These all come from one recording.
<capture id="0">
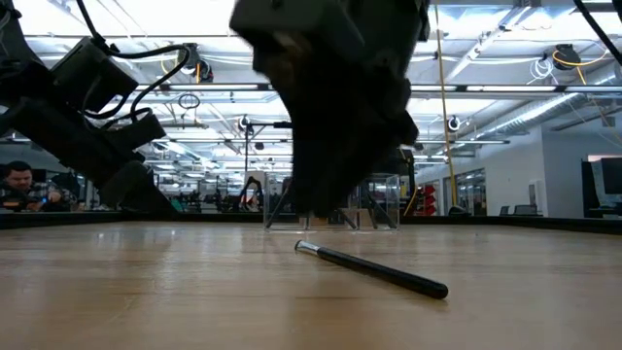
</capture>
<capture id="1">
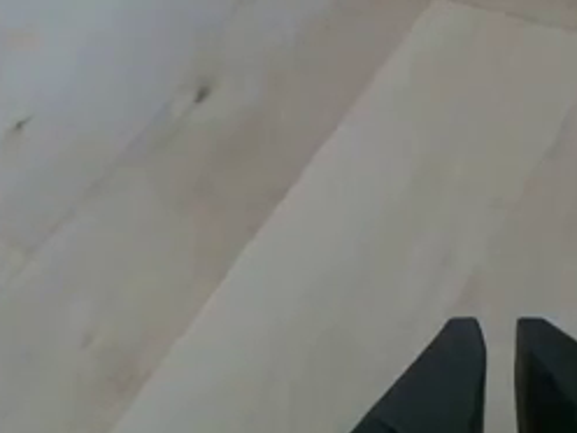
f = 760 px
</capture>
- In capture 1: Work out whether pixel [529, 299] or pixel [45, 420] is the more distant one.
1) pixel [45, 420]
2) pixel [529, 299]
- 1) pixel [45, 420]
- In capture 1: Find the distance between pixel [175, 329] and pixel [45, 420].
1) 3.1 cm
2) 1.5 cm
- 1) 3.1 cm
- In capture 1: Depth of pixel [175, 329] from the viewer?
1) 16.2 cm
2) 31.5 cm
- 1) 16.2 cm
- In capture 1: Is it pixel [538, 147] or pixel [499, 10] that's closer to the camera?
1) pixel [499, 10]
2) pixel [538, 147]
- 2) pixel [538, 147]
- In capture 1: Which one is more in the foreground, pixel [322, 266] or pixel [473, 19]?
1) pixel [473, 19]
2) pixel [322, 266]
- 2) pixel [322, 266]
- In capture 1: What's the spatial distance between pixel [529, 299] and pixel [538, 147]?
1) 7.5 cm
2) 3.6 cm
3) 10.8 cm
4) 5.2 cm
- 2) 3.6 cm
